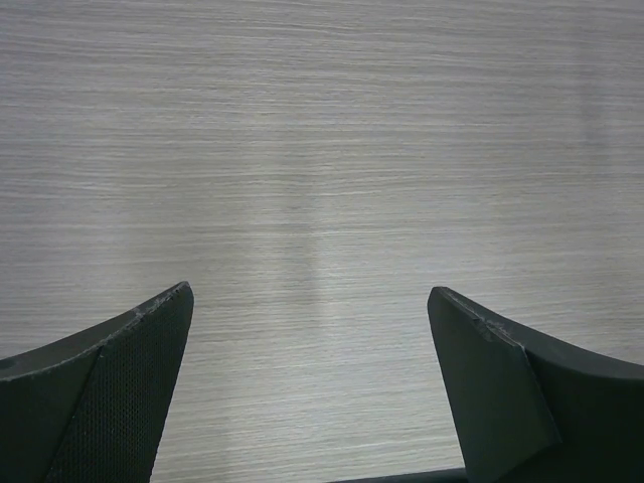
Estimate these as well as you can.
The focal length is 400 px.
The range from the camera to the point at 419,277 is 37.5 cm.
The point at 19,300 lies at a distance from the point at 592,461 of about 39.3 cm.
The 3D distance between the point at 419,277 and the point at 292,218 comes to 13.2 cm.
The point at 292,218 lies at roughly 36.2 cm from the camera.
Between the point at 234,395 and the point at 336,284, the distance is 13.2 cm.
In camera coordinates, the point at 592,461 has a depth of 6.7 cm.
